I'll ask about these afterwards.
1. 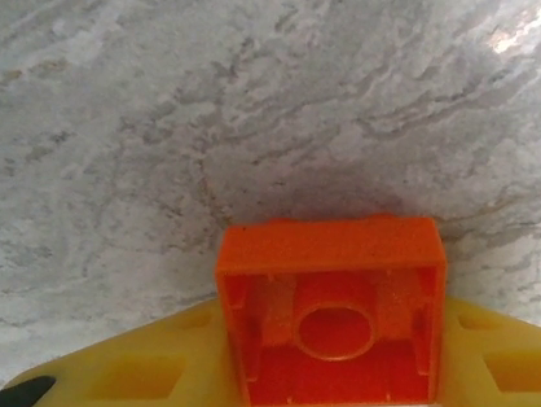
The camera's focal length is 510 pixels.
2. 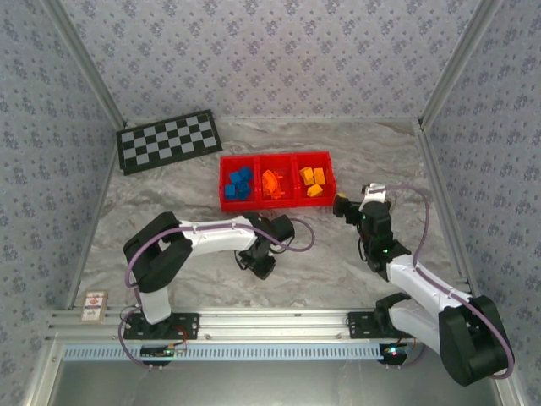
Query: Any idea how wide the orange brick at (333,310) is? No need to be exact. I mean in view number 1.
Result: Around 0.03 meters across.
